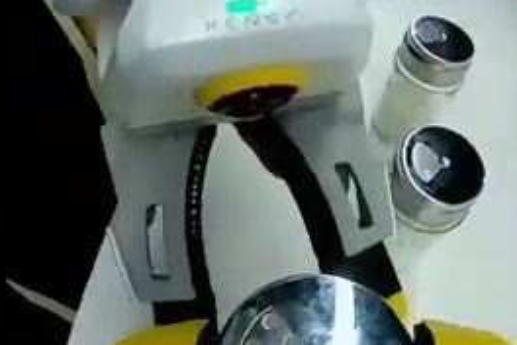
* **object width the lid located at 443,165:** 1.7 inches
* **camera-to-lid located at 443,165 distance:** 7.1 inches
